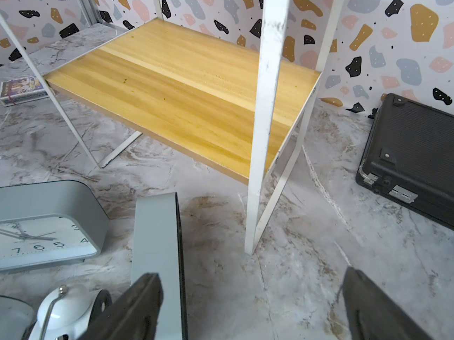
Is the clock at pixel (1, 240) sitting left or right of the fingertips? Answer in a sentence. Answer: For alignment with the clock at pixel (1, 240), the direction of travel is left.
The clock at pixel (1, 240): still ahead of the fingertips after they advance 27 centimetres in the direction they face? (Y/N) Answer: N
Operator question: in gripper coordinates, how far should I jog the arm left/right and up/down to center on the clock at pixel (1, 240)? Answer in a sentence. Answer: The in-plane displacement from the gripper axis to the clock at pixel (1, 240) amounts to 32.0 centimetres to the left and 14.1 centimetres down.
